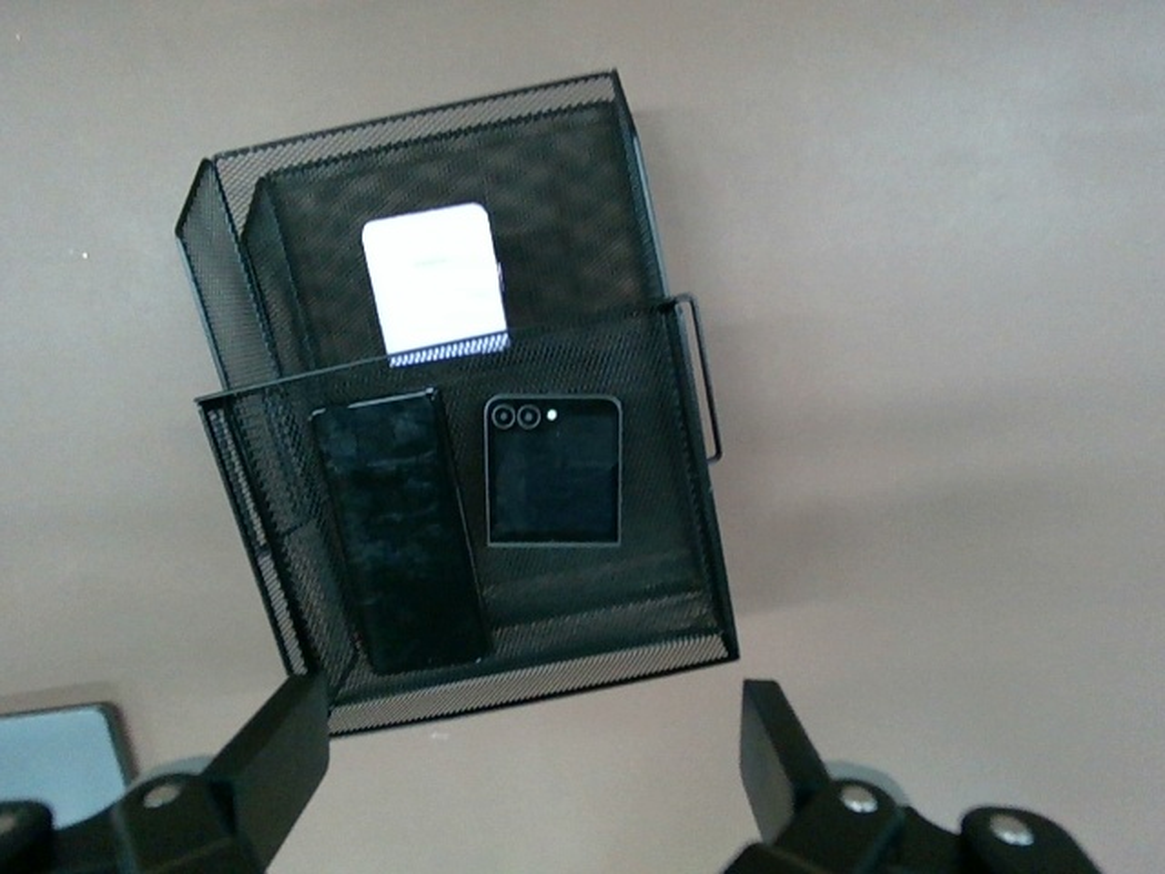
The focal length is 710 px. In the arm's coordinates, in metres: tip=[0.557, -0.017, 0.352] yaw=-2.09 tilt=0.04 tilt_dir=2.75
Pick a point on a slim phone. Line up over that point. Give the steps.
Slim phone: pixel (395, 527)
Going straight down, the gripper lands at: (560, 491)
Offset right in the picture ≈ -0.090 m
Offset up in the picture ≈ -0.020 m
Picture right, in the arm's axes = (cos(yaw), sin(yaw)) = (cos(-2.09), sin(-2.09)) = (-0.496, -0.868)
Picture up, in the arm's axes = (-sin(yaw), cos(yaw)) = (0.868, -0.496)
Move = offset right · picture right + offset up · picture up = -0.090 · (-0.496, -0.868) + (-0.020) · (0.868, -0.496) = (0.027, 0.088) m
Target = tip + move = (0.557, -0.017) + (0.027, 0.088) = (0.584, 0.071) m
Length of the move = √(0.027² + 0.088²) = 0.092 m
Lined up already (within 0.02 m)? 0.092 ≥ 0.02, so no
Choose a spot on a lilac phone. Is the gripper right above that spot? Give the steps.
Lilac phone: pixel (434, 277)
Going straight down, the gripper lands at: (560, 491)
Offset right in the picture ≈ -0.072 m
Offset up in the picture ≈ 0.114 m
Picture right, in the arm's axes = (cos(yaw), sin(yaw)) = (cos(-2.09), sin(-2.09)) = (-0.496, -0.868)
Picture up, in the arm's axes = (-sin(yaw), cos(yaw)) = (0.868, -0.496)
Move = offset right · picture right + offset up · picture up = -0.072 · (-0.496, -0.868) + 0.114 · (0.868, -0.496) = (0.135, 0.006) m
Target = tip + move = (0.557, -0.017) + (0.135, 0.006) = (0.692, -0.011) m
Length of the move = √(0.135² + 0.006²) = 0.135 m
Lined up (within 0.02 m)? 0.135 ≥ 0.02, so no
